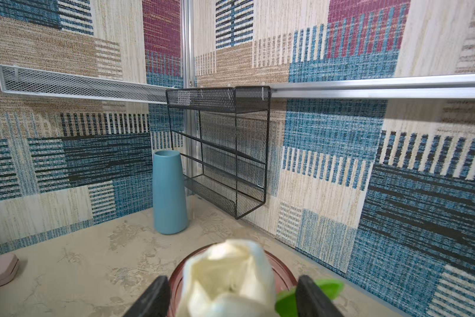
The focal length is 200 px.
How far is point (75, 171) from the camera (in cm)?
60.2
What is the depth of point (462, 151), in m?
0.32
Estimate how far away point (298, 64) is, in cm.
47.2
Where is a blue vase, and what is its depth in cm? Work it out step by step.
Position in the image: (168, 194)
Opposite edges: (152, 193), (185, 191)
Apparent size = sqrt((185 - 152)**2 + (193 - 191)**2) = 33 px
Physical size ~ 8.7 cm
Distance = focal length * physical size / apparent size = 200 * 8.7 / 33 = 52.7 cm
